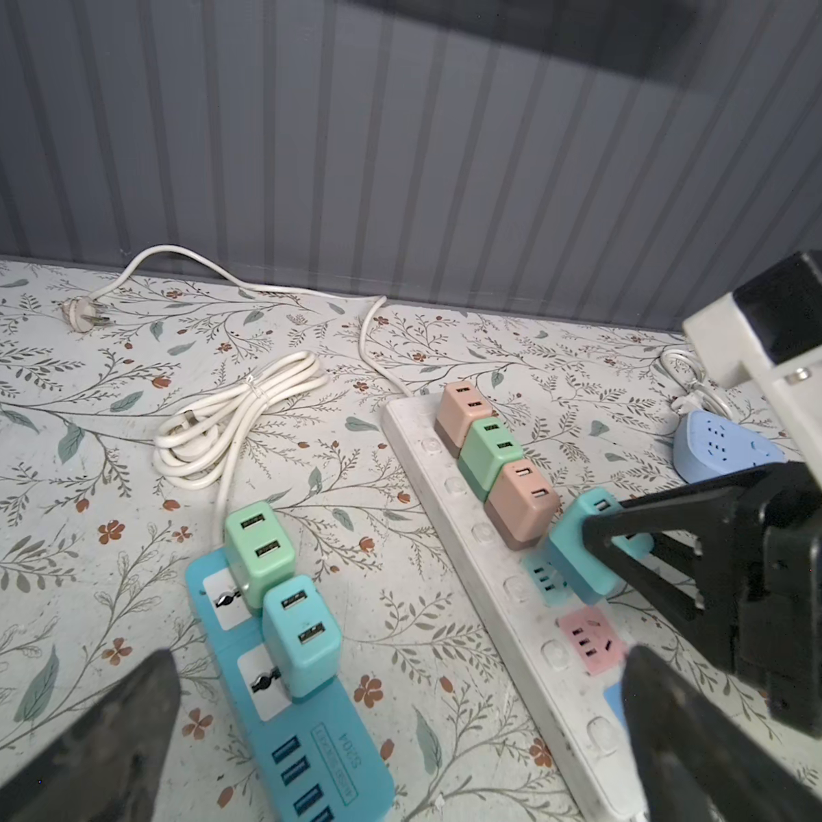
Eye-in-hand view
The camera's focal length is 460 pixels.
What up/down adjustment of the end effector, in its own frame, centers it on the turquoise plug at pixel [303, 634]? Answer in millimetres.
down by 96 mm
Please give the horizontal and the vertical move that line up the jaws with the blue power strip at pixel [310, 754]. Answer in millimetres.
left by 41 mm / down by 148 mm
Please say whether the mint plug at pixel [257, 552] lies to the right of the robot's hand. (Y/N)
N
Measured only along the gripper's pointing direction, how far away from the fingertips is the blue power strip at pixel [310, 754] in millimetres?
68 mm
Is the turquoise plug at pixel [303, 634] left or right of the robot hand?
left
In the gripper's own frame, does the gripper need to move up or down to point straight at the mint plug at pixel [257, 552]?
down
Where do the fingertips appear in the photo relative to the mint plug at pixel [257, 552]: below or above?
below
